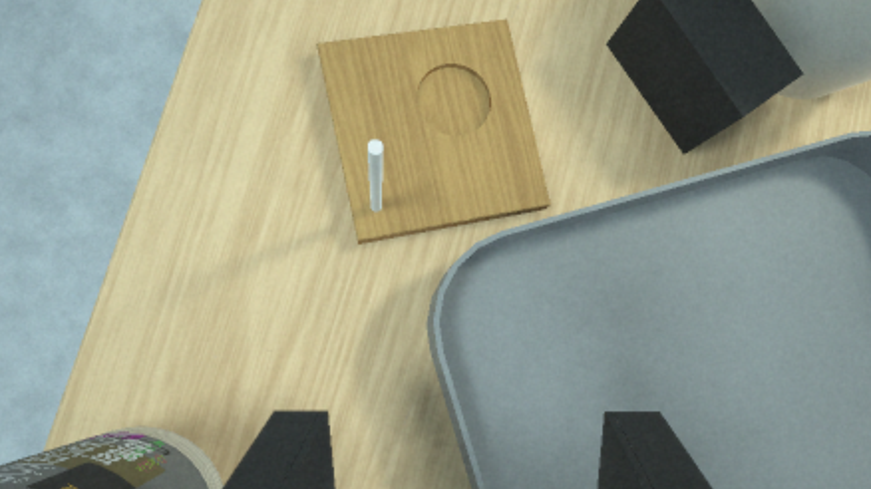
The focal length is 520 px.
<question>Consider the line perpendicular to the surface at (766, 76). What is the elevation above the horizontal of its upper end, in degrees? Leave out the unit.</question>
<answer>90</answer>
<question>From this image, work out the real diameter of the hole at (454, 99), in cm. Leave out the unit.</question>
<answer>3.2</answer>
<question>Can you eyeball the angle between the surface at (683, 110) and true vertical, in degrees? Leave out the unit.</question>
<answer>0</answer>
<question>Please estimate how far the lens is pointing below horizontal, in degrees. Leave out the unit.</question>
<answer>77</answer>
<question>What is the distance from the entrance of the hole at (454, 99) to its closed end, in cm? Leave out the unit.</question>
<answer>0.3</answer>
